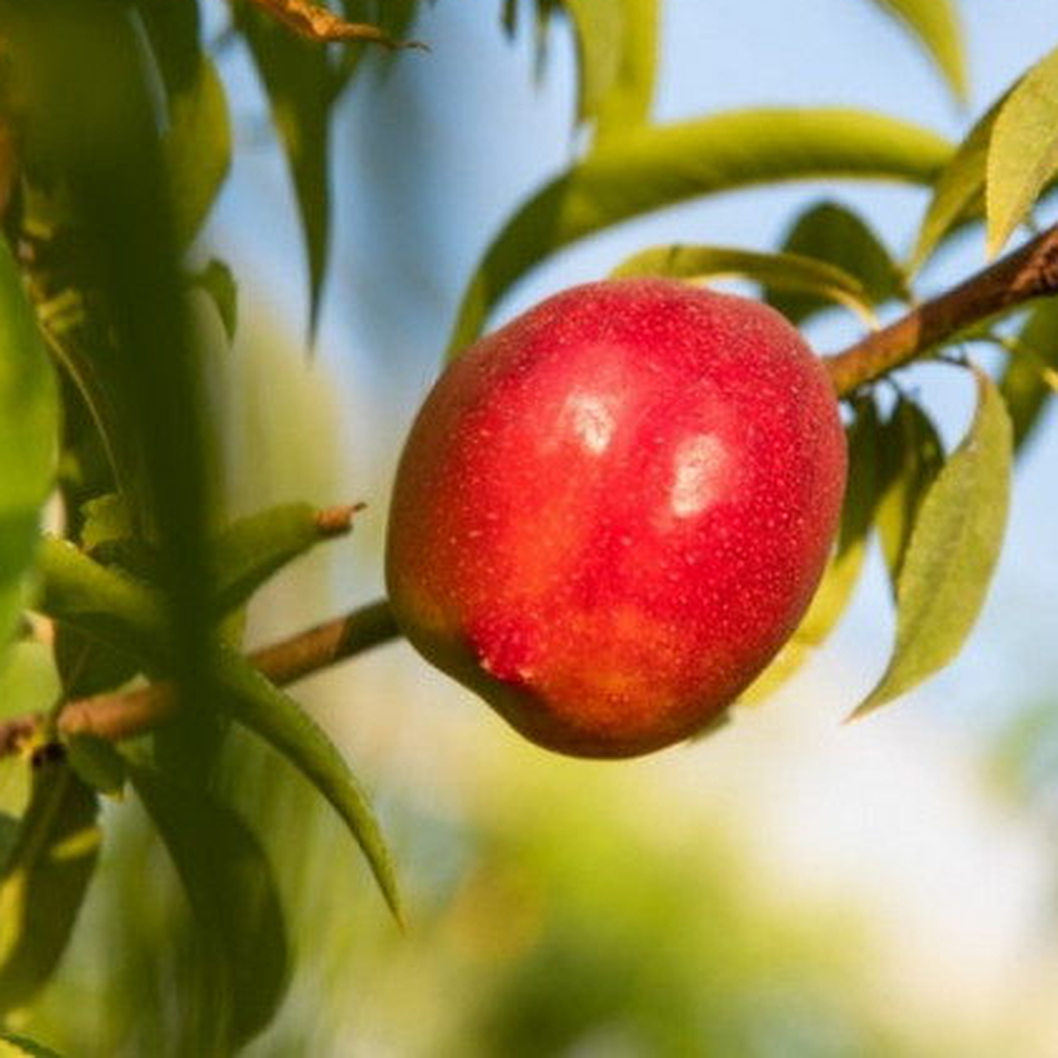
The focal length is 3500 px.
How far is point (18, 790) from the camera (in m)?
0.536
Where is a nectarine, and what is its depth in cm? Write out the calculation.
Position in the image: (619, 511)
Endpoints: (483, 692), (770, 310)
Span in the image = √((770 − 483)² + (692 − 310)²) = 478 px
Real span ≈ 6.7 cm
Depth = focal length × real span ÷ span in the image = 3500 × 6.7 ÷ 478 = 49.1 cm
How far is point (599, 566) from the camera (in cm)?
48.7
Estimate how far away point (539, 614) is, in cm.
48.7
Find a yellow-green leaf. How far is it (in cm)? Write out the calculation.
Position in the image: (951, 551)
Endpoints: (900, 694), (1001, 395)
Span in the image = √((1001 − 900)² + (694 − 395)²) = 316 px
Real span ≈ 4.7 cm
Depth = focal length × real span ÷ span in the image = 3500 × 4.7 ÷ 316 = 52.1 cm
